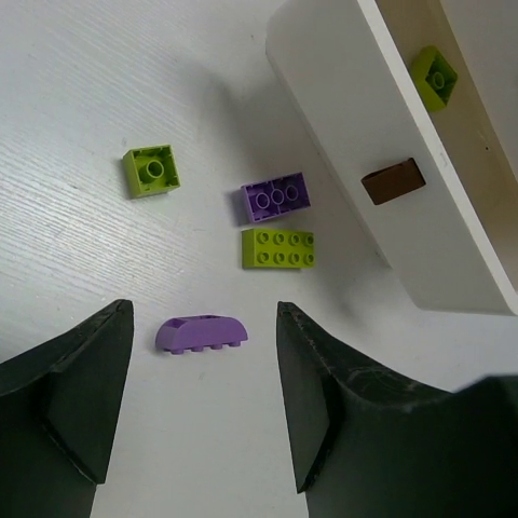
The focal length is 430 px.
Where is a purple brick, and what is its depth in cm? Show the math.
Pixel: (271, 199)
Endpoints: (271, 180), (280, 214)
Span in pixels = sqrt((280 - 271)**2 + (214 - 180)**2) = 35 px
Actual span ~ 3.0 cm
Depth = focal length * actual span / span in pixels = 430 * 3.0 / 35 = 36.9 cm
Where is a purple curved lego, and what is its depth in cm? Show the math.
Pixel: (201, 331)
Endpoints: (156, 337), (245, 329)
Span in pixels = sqrt((245 - 156)**2 + (337 - 329)**2) = 89 px
Actual span ~ 6.7 cm
Depth = focal length * actual span / span in pixels = 430 * 6.7 / 89 = 32.4 cm
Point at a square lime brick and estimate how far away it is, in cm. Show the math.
Pixel: (434, 76)
Endpoints: (416, 58), (448, 99)
Span in pixels = sqrt((448 - 416)**2 + (99 - 58)**2) = 52 px
Actual span ~ 4.0 cm
Depth = focal length * actual span / span in pixels = 430 * 4.0 / 52 = 33.1 cm
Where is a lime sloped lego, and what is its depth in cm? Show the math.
Pixel: (266, 248)
Endpoints: (277, 266), (278, 230)
Span in pixels = sqrt((278 - 277)**2 + (266 - 230)**2) = 36 px
Actual span ~ 3.1 cm
Depth = focal length * actual span / span in pixels = 430 * 3.1 / 36 = 37.0 cm
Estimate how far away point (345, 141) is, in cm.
29.5
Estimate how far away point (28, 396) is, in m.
0.07
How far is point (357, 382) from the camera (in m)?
0.08
